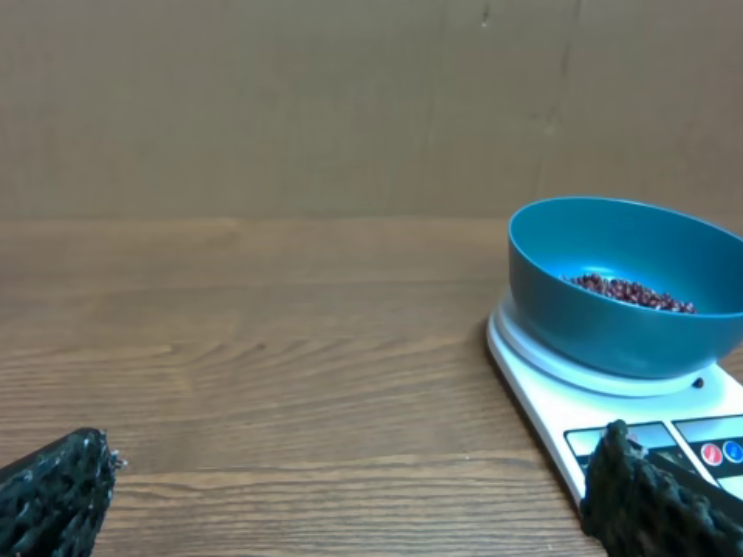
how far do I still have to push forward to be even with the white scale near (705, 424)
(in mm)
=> 166 mm.
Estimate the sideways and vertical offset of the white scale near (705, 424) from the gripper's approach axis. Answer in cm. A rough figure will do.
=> Right 21 cm, down 14 cm.
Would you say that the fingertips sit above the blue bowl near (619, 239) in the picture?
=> No.
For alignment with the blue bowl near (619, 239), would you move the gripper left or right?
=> Right.
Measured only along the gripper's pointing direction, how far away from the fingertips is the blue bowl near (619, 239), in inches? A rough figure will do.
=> 12 in.
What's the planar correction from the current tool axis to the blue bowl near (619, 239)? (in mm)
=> Right 212 mm, down 77 mm.
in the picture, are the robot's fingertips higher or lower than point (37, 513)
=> Higher.
